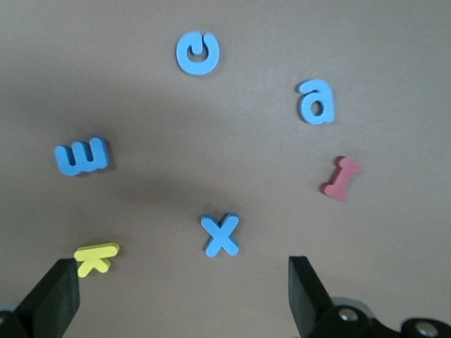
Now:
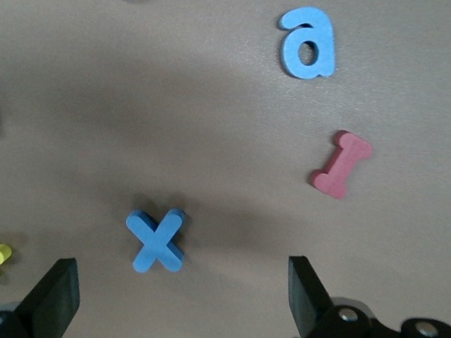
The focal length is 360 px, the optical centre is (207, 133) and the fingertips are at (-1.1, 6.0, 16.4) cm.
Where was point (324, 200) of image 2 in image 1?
[331, 202]
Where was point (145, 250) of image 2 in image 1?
[214, 241]
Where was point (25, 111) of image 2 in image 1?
[130, 151]
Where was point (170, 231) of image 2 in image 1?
[231, 227]
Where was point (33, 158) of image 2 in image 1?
[136, 183]
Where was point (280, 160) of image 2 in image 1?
[301, 177]
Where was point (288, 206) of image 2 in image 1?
[307, 208]
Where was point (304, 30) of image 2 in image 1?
[314, 94]
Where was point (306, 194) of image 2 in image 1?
[319, 199]
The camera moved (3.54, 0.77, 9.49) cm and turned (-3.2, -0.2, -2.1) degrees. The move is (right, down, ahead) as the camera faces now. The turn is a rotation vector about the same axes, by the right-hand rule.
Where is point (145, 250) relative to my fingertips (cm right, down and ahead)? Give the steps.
Same point in image 1: (214, 241)
Lens distortion: small
Corrected for the turn = (214, 241) rotated by (3.2, 0.2, 2.1) degrees = (212, 220)
Shift in x = 212 − 145 = 67 px
Pixels from centre = 212 − 207 = 5 px
Depth = (focal length × move right − pixels from centre × move ahead) / shift = (360 × 3.54 − 5 × 9.49) / 67 = (1274.4 − 47.45) / 67 = 1226.95 / 67 = 18.3 cm
Right of the camera = (x − centre x) × depth / focal length = (145 − 207) × 18.3 / 360 = -3.2 cm
Down from the camera = (y − centre y) × depth / focal length = (250 − 133) × 18.3 / 360 = 5.9 cm
Offset = (right, down, depth) − fingertips = (-3.2, 5.9, 18.3) − (-1.1, 6.0, 16.4) = (-2.1, -0.1, 1.9) cm
If I closed now, would that point be between the fingertips? no
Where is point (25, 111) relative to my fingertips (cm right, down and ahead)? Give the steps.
Same point in image 1: (130, 151)
Lens distortion: small
Corrected for the turn = (130, 151) rotated by (3.2, 0.2, 2.1) degrees = (131, 128)
Shift in x = 131 − 25 = 106 px
Pixels from centre = 131 − 207 = -76 px
Depth = (focal length × move right − pixels from centre × move ahead) / shift = (360 × 3.54 − (-76) × 9.49) / 106 = (1274.4 − (-721.24)) / 106 = 1995.64 / 106 = 18.8 cm
Right of the camera = (x − centre x) × depth / focal length = (25 − 207) × 18.8 / 360 = -9.5 cm
Down from the camera = (y − centre y) × depth / focal length = (111 − 133) × 18.8 / 360 = -1.1 cm
Offset = (right, down, depth) − fingertips = (-9.5, -1.1, 18.8) − (-1.1, 6.0, 16.4) = (-8.4, -7.1, 2.4) cm
If I closed now, would that point be between the fingertips? no
